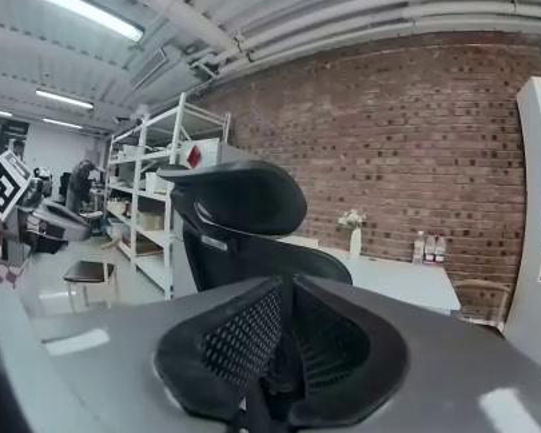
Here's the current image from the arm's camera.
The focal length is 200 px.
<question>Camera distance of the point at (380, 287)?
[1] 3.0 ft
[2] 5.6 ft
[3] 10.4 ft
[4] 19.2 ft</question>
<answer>1</answer>
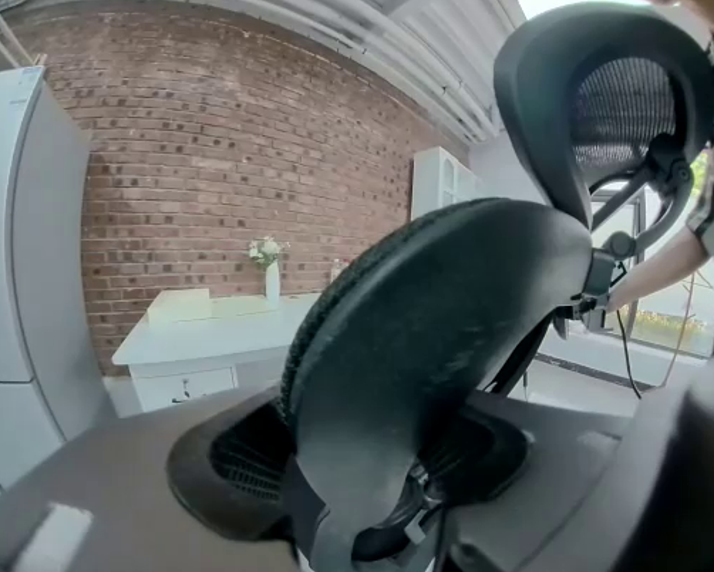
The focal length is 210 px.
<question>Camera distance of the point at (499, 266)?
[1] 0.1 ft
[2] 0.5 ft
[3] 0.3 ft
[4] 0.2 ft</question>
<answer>4</answer>
